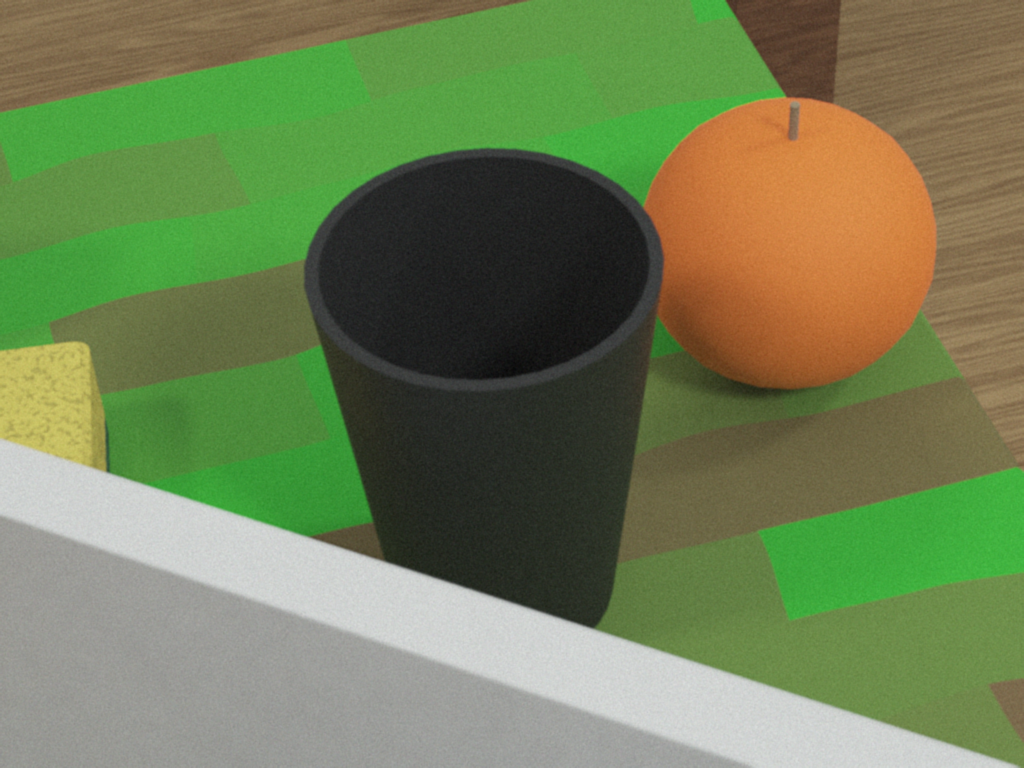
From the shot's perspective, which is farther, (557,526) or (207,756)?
(557,526)

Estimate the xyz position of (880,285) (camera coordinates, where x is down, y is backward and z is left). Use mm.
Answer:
(-23, -546, -88)

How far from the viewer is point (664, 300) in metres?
0.563

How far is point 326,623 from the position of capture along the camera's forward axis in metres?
0.320

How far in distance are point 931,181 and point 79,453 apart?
1281 millimetres

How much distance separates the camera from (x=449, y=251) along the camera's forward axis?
511 millimetres

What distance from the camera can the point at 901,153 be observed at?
1.845 feet

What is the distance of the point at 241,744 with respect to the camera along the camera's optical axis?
354 mm

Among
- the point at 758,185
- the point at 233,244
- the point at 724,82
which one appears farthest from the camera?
the point at 724,82

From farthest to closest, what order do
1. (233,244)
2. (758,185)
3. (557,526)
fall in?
1. (233,244)
2. (758,185)
3. (557,526)

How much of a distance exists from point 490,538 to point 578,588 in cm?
3.5

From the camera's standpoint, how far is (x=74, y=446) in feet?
1.764

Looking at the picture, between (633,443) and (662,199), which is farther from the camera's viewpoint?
(662,199)

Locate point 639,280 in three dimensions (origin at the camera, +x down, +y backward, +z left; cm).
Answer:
(-2.2, -48.5, -2.7)

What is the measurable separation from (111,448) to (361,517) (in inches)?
2.74

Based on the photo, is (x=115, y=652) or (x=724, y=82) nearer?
(x=115, y=652)

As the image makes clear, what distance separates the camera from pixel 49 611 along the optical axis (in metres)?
0.351

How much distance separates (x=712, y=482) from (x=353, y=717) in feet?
0.798

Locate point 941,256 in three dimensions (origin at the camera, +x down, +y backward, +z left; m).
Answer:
(-0.093, -1.675, -0.314)

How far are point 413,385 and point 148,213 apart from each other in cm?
21.8

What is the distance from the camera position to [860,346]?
55.4 cm

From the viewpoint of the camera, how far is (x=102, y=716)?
36.6 cm

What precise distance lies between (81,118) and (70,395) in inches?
6.00
